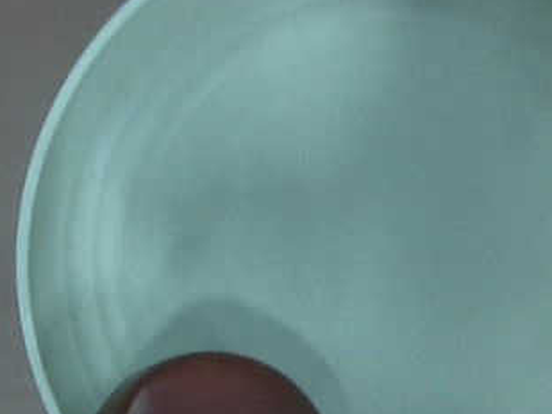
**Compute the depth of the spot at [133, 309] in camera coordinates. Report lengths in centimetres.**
Looks like 23.7cm.

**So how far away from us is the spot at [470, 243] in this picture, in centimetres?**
Looks like 24.0cm.

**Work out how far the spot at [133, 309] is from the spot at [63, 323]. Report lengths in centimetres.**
They're about 2.1cm apart.

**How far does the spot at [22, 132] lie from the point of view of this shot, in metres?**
Depth: 0.235m.

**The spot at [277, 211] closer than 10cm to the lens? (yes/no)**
No.

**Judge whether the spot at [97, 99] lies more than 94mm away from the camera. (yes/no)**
Yes.

